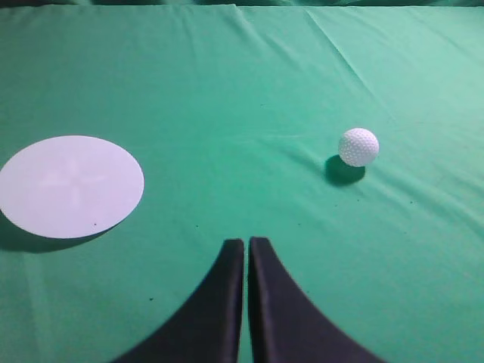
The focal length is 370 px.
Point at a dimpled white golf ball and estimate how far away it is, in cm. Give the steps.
Pixel: (358, 149)
Opposite edges: (344, 161), (372, 133)
Size in pixels = √((372 - 344)² + (161 - 133)²) = 40 px
Physical size ≈ 3.8 cm
Depth = focal length × physical size / size in pixels = 370 × 3.8 / 40 = 35.1 cm
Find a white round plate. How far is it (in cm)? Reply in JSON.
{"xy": [69, 187], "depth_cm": 32.6}
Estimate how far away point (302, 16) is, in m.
0.66
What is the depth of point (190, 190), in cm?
34.7
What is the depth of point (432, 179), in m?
0.39
